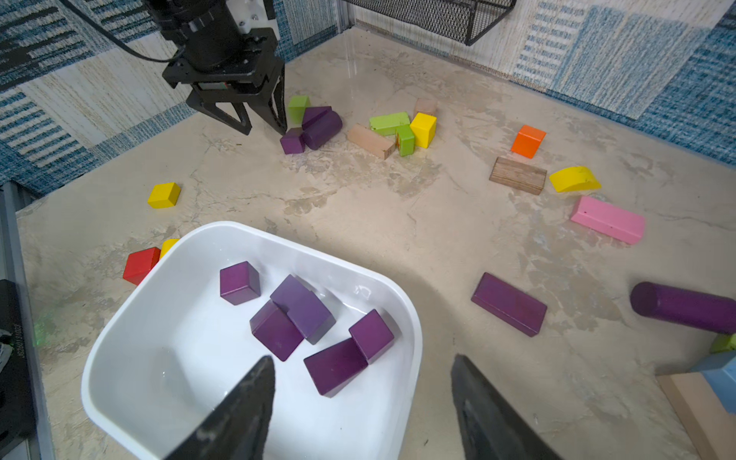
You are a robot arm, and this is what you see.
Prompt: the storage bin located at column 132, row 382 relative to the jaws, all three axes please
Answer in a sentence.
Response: The fingertips need to go 19.8 centimeters left, 11.9 centimeters down and 7.7 centimeters forward.

